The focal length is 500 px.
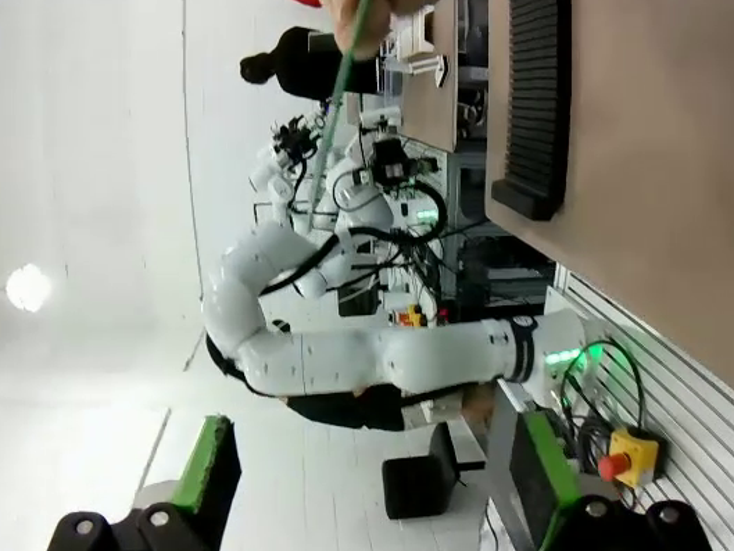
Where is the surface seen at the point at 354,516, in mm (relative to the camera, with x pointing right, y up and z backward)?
(-77, -1580, -3019)

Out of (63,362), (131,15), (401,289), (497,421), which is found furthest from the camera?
(63,362)

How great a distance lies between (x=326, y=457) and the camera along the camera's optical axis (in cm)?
356.7

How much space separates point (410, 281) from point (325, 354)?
1.651 m

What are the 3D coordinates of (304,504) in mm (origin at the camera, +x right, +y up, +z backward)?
(-416, -1541, -3114)

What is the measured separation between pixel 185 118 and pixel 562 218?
178.12 inches

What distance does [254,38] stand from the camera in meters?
4.252

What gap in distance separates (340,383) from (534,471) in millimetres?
782

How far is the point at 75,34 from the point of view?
381.5 centimetres

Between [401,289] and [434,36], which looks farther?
[401,289]

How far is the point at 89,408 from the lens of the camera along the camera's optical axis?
3.881m

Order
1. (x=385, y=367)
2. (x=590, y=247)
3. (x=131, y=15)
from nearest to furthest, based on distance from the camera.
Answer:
(x=590, y=247) < (x=385, y=367) < (x=131, y=15)

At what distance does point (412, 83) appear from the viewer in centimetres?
229.6

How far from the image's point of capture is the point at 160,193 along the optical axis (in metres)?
4.778

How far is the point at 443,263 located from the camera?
2.014 metres

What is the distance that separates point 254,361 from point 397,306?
1.811 metres

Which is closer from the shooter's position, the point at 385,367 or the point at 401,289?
the point at 385,367

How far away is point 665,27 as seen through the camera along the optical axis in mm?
419

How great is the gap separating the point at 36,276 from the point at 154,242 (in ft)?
6.263

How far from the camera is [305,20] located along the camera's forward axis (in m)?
4.246

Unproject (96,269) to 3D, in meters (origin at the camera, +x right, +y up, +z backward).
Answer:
(-2.977, 0.068, -4.963)

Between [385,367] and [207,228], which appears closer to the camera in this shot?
[385,367]

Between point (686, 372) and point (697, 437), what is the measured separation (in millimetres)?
98
